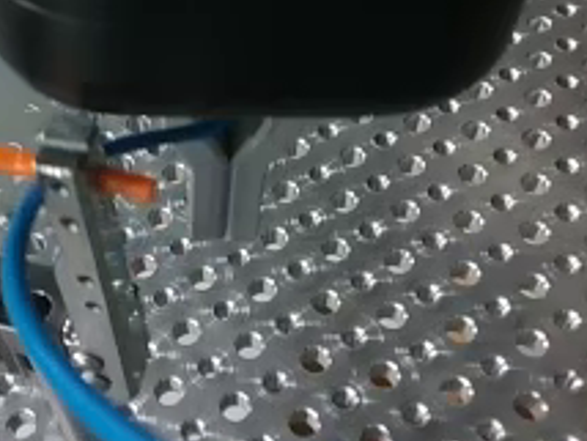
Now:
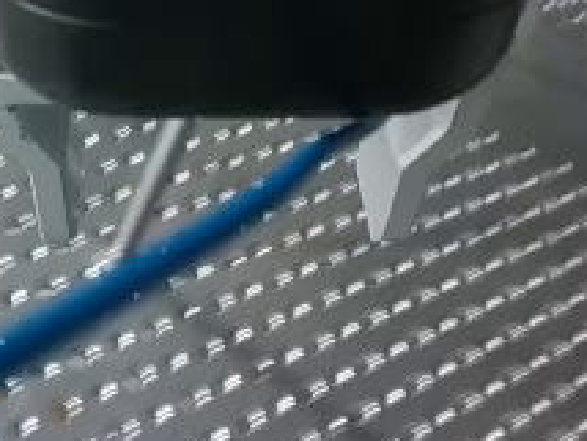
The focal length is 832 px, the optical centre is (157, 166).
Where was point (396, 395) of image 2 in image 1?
out of view
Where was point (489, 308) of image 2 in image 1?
out of view
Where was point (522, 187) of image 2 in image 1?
out of view
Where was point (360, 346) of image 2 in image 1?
out of view
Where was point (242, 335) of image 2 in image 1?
out of view
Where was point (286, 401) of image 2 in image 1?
out of view
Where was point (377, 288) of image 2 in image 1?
out of view
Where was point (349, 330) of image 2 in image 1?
out of view
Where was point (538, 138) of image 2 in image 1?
out of view
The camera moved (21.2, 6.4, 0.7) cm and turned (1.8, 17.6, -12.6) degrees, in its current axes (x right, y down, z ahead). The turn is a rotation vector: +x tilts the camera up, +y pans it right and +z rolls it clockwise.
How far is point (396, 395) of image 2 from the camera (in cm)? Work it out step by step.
In image 1: out of view, so can't triangulate
Estimated depth ≈ 30.6 cm
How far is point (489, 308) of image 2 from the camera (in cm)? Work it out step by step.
In image 1: out of view, so can't triangulate
Estimated depth ≈ 34.4 cm
